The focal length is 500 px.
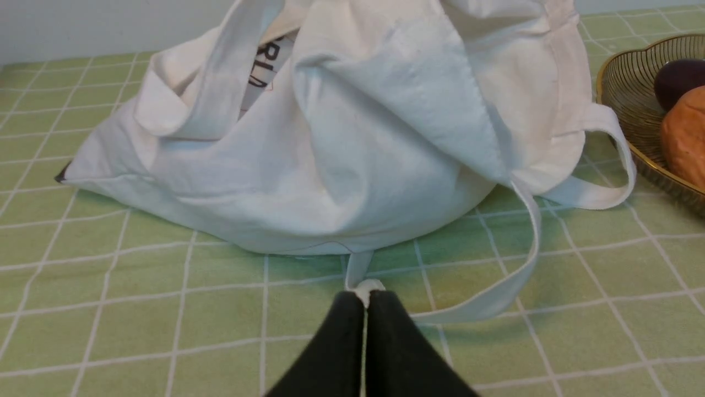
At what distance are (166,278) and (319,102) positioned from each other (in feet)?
0.52

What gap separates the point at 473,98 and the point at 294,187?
0.10 m

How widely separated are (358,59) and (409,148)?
0.05m

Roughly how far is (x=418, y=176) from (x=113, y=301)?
193 mm

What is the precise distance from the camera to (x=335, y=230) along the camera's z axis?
242mm

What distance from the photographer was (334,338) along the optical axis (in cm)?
9.1

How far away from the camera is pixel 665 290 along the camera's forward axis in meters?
0.30

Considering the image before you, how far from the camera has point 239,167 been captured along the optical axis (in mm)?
250

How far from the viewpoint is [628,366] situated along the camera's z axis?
0.26 meters

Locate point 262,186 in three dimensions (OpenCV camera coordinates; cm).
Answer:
(-4.7, -0.9, 25.3)

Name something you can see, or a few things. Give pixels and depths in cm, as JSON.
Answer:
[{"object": "bag", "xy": [358, 165], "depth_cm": 23.2}]

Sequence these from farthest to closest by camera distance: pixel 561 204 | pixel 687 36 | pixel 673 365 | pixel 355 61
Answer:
pixel 687 36, pixel 561 204, pixel 673 365, pixel 355 61

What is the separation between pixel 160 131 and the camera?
24.3 centimetres

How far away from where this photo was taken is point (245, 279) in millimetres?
304

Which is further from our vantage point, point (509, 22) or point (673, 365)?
point (509, 22)

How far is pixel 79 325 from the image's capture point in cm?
28.1

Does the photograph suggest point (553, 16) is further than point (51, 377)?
Yes

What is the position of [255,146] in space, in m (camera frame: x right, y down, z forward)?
(-0.050, -0.029, 0.248)
